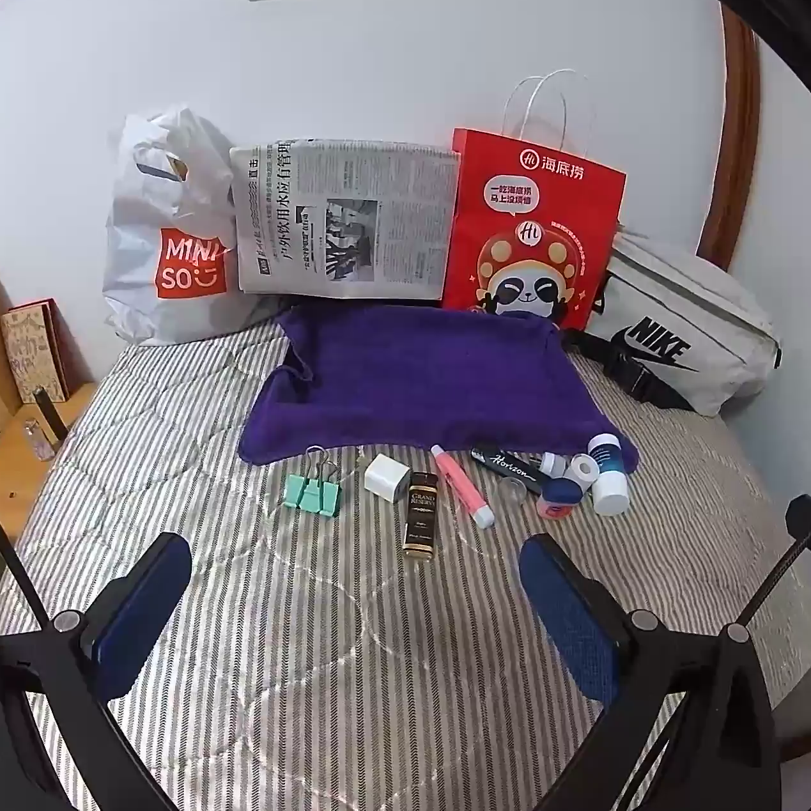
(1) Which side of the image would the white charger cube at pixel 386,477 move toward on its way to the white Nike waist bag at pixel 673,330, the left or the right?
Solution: Right
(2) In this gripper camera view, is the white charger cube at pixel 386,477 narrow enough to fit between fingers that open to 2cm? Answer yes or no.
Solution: No
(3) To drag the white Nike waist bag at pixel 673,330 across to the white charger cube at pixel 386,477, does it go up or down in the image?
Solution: Down
